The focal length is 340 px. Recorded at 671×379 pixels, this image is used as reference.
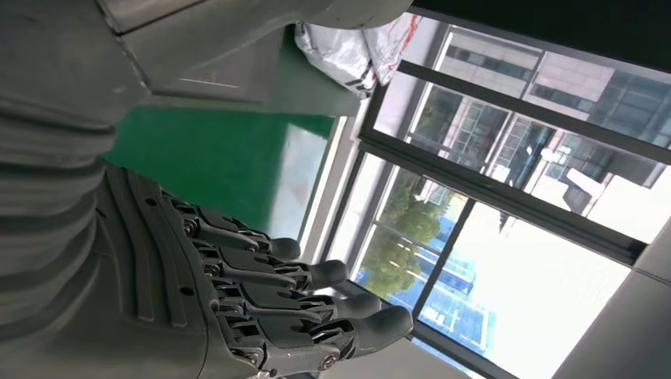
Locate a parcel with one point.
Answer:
[350, 46]

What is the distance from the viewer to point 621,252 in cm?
248.2

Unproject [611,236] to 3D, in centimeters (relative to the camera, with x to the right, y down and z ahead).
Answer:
(203.0, 34.9, 249.4)

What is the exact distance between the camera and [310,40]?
482mm

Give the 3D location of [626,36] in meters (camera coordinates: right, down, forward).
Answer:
(0.233, -0.123, 0.274)

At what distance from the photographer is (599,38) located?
0.28 m

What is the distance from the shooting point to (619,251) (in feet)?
8.15

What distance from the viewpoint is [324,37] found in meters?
0.49

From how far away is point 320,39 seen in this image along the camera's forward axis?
0.49 metres

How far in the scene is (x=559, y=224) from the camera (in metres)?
2.61

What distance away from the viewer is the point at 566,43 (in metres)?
0.29
